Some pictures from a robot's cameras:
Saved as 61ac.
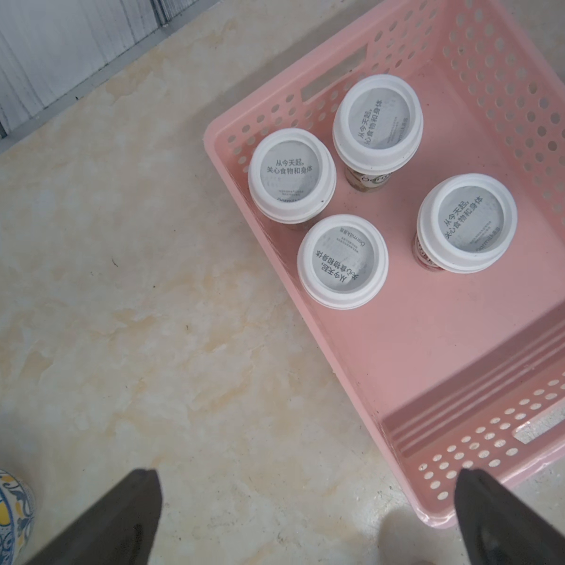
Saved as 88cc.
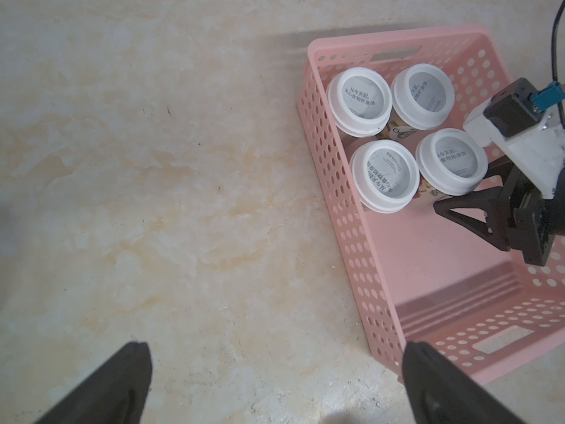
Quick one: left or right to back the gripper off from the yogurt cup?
Left.
